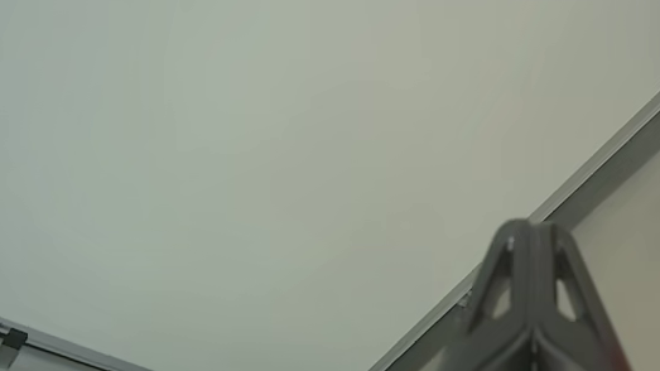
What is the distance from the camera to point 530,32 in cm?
60.2

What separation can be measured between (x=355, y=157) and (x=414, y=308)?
0.248 m

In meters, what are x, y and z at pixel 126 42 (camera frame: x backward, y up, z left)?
(-0.639, 0.132, 0.179)

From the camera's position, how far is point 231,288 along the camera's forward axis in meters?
0.815

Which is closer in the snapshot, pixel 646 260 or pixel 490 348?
pixel 490 348

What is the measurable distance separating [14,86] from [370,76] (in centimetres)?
32.6

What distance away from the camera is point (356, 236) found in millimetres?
762

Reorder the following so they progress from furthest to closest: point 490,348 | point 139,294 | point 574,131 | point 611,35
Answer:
point 139,294 > point 574,131 > point 611,35 > point 490,348

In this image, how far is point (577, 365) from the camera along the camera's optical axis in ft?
0.227

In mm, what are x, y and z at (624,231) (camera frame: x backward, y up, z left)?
(-680, -56, -346)

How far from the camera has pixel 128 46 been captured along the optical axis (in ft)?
2.100

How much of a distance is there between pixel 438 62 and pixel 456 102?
5.0 centimetres

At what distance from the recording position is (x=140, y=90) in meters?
0.667

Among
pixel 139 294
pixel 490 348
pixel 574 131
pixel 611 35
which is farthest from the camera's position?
pixel 139 294

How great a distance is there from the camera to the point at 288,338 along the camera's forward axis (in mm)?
864

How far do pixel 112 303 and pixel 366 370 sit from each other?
0.332 metres

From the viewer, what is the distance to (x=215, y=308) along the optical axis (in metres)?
0.836

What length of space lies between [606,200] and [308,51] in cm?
41.1

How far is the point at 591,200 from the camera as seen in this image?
760mm

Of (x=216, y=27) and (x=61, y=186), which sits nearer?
(x=216, y=27)

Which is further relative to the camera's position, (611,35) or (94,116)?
(94,116)

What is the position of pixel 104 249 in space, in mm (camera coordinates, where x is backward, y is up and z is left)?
(-784, -72, 243)

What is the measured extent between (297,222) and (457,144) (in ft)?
0.684
